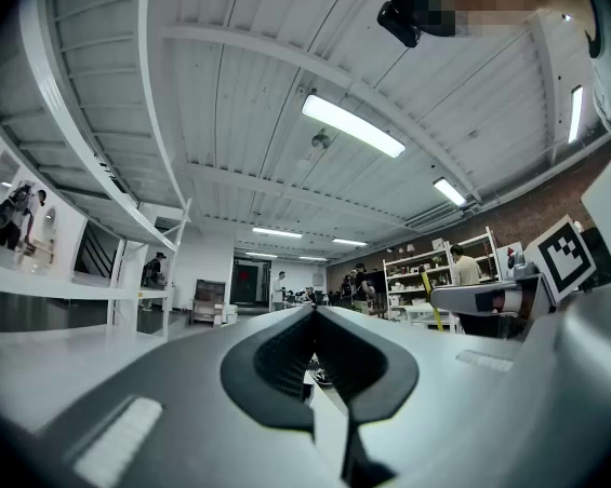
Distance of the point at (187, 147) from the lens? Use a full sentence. Measured from the camera, the point at (187, 147) is 174 cm away.
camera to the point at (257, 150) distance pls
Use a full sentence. Measured from the camera, the point at (257, 150) is 193 cm away.
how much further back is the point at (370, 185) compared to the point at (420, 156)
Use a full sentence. How much farther the point at (370, 185) is than the point at (420, 156) from the camera: 75 cm.
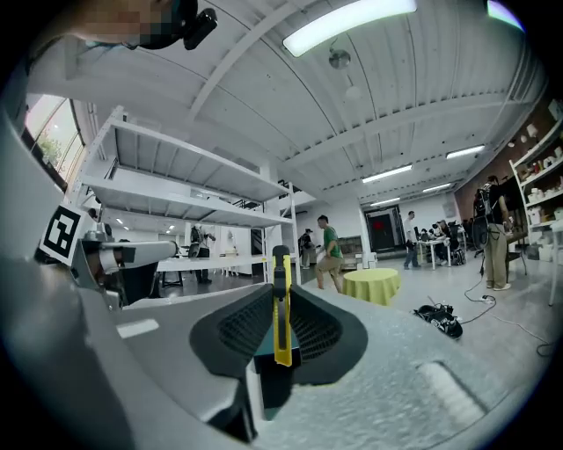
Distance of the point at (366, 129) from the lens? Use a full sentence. Measured from the camera, the point at (366, 129) is 162 cm away.
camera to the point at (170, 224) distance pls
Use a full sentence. Measured from the camera, the point at (170, 224) is 546 cm away.
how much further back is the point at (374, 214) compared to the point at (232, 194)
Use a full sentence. How much farther the point at (374, 214) is than the point at (232, 194) from the camera: 329 cm.
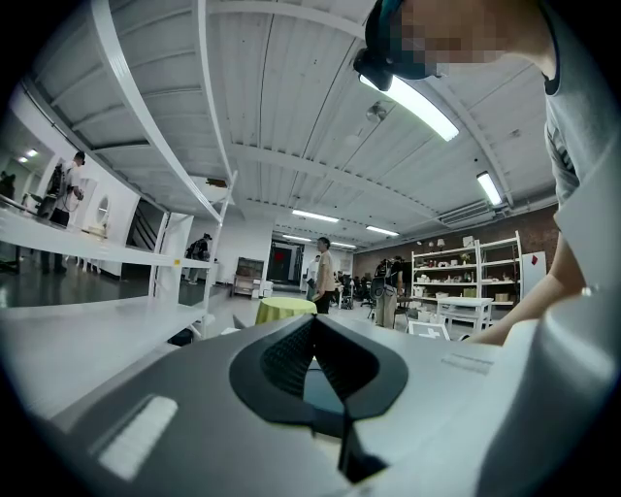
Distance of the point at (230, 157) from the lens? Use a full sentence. Measured from the camera, the point at (230, 157) is 207 cm away.
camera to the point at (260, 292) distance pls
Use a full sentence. Measured from the camera, the point at (260, 292) is 448 cm away.
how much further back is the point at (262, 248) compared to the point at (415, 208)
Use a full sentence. How much farther the point at (262, 248) is than the point at (415, 208) from the camera: 173 cm.
